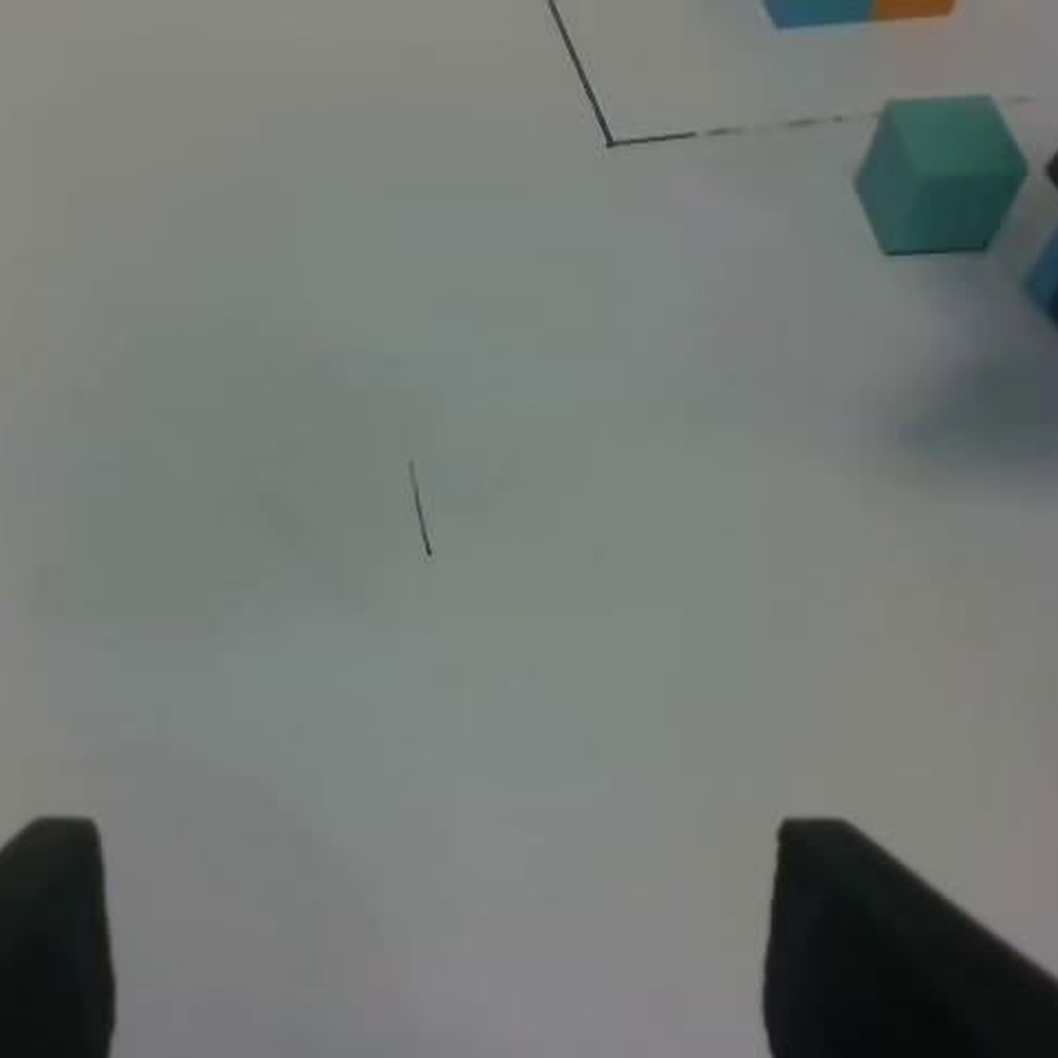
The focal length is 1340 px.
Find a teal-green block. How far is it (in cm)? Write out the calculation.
Pixel: (942, 175)
Endpoints: (856, 179), (1025, 171)
Size in the image = sqrt((1025 - 856)^2 + (179 - 171)^2) = 169 px
True size ≈ 5.8 cm
Distance from the camera = focal length * true size / size in the image = 1340 * 5.8 / 169 = 46.0 cm
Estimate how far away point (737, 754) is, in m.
0.363
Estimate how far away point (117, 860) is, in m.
0.342
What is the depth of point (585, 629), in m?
0.383
